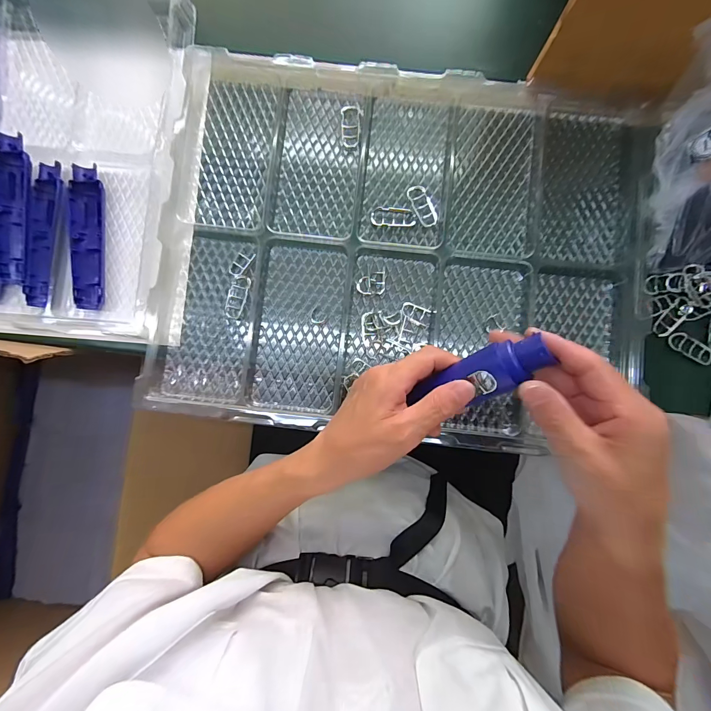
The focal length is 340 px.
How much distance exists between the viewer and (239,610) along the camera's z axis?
0.991 feet

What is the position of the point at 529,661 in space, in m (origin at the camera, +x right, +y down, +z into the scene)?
(0.322, 0.566, 0.634)

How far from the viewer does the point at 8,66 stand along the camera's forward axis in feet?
1.406

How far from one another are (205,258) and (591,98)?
0.514 metres

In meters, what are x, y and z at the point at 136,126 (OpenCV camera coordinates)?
(-0.268, -0.280, 0.419)

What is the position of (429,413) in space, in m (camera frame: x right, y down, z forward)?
(0.055, 0.044, 0.258)

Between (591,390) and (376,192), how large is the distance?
323 mm

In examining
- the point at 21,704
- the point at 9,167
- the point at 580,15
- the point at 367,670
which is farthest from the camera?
the point at 9,167

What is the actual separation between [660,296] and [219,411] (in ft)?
1.733

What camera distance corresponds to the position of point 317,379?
40.3 cm

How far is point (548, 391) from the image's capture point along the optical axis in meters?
0.230

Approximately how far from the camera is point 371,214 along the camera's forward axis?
1.356 ft

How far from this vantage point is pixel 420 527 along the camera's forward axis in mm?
375

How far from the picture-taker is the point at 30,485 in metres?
0.712

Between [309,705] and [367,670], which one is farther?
[367,670]

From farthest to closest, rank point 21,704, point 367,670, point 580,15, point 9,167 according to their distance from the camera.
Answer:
point 9,167, point 580,15, point 367,670, point 21,704

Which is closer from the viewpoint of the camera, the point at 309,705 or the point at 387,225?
the point at 309,705

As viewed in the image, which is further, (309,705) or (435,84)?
(435,84)

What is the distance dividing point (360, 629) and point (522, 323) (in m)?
0.346

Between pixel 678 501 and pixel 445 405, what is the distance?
23.99 inches

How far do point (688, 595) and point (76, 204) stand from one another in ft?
3.531

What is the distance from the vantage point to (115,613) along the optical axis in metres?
0.263

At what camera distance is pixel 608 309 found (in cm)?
40.0
